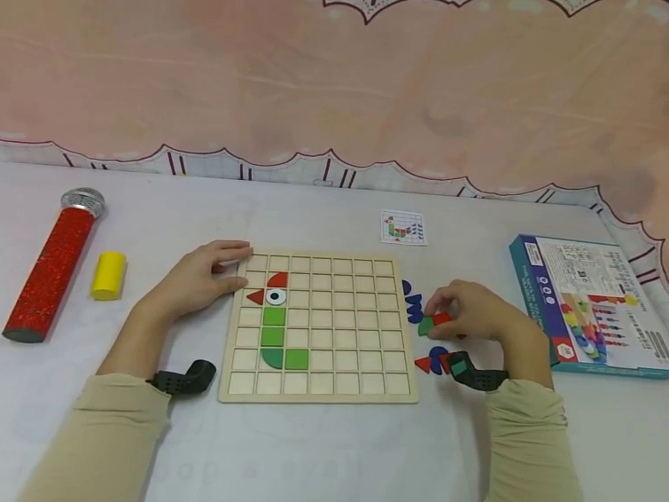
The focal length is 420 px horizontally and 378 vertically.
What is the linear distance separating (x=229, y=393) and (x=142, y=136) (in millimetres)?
404

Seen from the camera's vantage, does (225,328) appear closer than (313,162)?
Yes

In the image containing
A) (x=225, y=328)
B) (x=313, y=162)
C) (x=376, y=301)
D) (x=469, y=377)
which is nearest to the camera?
(x=469, y=377)

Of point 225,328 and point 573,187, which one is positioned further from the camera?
point 573,187

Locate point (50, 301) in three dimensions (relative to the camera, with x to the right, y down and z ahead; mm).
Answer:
(-323, 63, 497)

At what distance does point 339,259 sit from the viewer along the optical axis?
1.986ft

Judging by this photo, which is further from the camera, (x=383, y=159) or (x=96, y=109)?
(x=383, y=159)

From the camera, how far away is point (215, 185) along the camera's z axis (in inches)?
26.45

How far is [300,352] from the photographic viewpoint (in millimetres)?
512

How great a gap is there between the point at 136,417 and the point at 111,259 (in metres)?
0.228

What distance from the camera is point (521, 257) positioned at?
62.4cm

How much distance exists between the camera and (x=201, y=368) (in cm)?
46.5

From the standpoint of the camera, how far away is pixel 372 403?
488mm

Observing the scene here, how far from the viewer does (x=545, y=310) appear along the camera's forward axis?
1.852 ft

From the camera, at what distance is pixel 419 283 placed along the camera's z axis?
0.599m

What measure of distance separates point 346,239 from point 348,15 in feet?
1.058

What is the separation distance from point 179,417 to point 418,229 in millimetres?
426

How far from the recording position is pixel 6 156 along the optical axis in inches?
24.35

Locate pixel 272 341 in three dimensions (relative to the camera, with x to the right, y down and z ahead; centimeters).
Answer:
(-7.3, 11.9, 51.4)

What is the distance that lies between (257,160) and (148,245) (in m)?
0.206

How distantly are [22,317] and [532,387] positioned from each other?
0.534 meters

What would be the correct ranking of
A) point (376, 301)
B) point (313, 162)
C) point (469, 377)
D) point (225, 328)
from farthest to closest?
point (313, 162), point (376, 301), point (225, 328), point (469, 377)

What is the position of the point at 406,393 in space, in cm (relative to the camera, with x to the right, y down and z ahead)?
(8.3, 18.1, 49.6)
